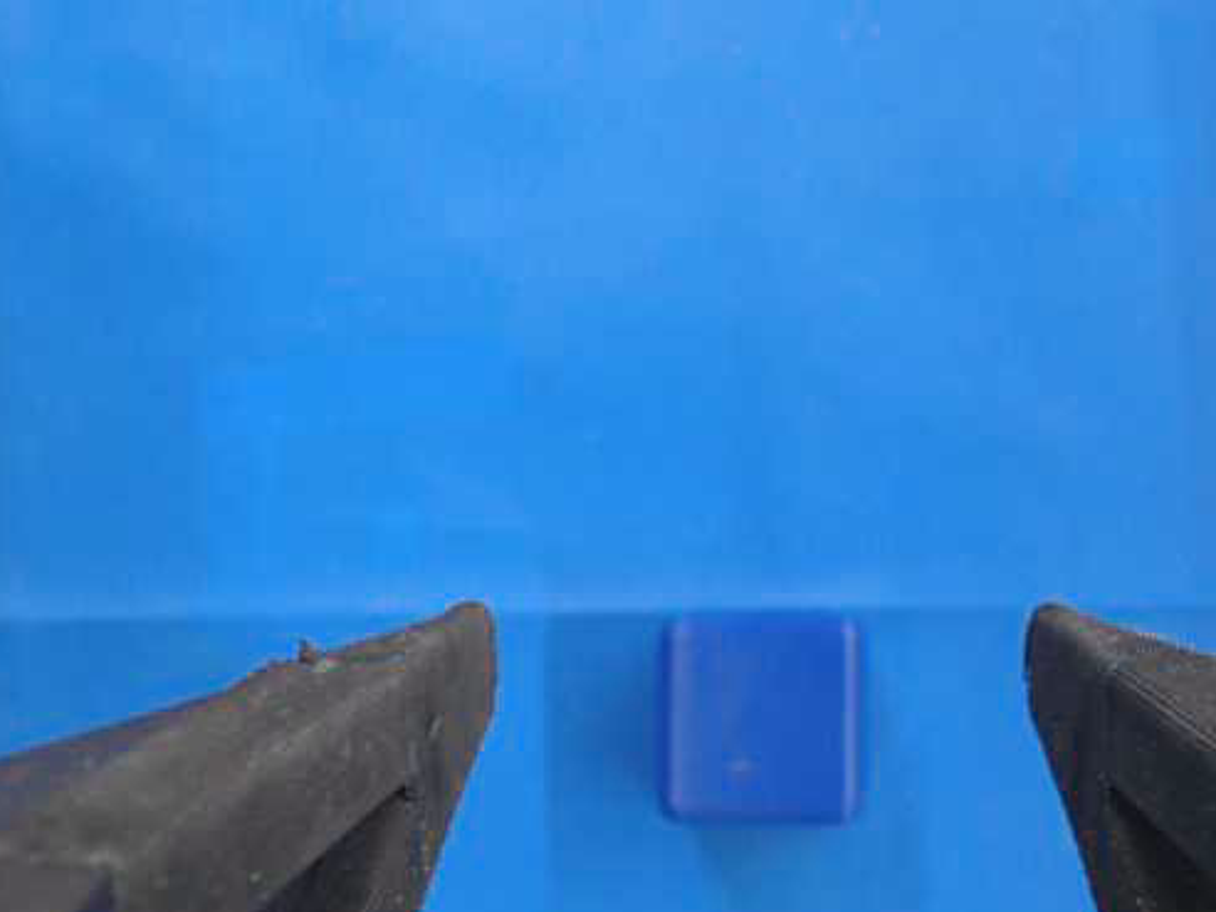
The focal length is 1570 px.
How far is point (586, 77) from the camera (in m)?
0.361
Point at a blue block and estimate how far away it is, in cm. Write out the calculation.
Position in the image: (757, 717)
Edges: (759, 614), (759, 824)
Size in the image = 824 - 614 = 210 px
True size ≈ 4.1 cm
Distance = focal length × true size / size in the image = 1570 × 4.1 / 210 = 30.7 cm
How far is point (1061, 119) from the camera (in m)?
0.355
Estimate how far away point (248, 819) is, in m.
0.107
